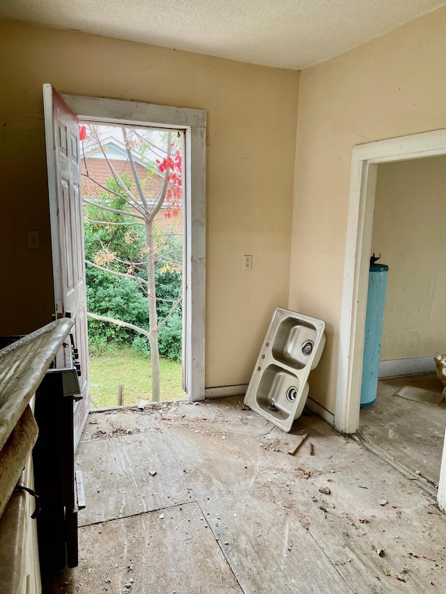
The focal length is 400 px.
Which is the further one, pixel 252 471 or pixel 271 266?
pixel 271 266

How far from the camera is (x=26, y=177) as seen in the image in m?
2.49

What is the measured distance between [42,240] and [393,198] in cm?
287

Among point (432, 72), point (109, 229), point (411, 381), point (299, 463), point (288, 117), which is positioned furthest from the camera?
point (109, 229)

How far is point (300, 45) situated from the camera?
2.59 meters

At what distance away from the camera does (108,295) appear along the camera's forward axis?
6.61 metres

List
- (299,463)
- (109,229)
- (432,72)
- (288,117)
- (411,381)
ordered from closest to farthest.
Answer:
(432,72) → (299,463) → (288,117) → (411,381) → (109,229)

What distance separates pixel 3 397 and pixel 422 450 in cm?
264

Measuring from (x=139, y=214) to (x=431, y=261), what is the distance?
3.33 meters

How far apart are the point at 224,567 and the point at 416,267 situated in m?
3.08

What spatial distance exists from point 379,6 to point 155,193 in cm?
394

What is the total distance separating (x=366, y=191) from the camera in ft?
8.27

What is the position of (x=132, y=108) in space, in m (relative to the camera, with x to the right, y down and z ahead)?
(-0.61, -1.26, 2.68)

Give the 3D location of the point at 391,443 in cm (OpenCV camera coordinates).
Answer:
(113, 99, 269)

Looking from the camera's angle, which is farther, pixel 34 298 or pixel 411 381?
pixel 411 381

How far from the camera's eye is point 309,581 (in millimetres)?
1636

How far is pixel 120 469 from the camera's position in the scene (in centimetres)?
235

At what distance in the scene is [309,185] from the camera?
304 cm

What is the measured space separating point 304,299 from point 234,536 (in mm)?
1826

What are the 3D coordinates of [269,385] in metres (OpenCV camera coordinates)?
(0.37, 0.71, 3.21)

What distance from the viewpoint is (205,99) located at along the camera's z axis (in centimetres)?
288

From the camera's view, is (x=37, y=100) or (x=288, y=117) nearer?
(x=37, y=100)

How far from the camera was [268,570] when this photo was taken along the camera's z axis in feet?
5.53
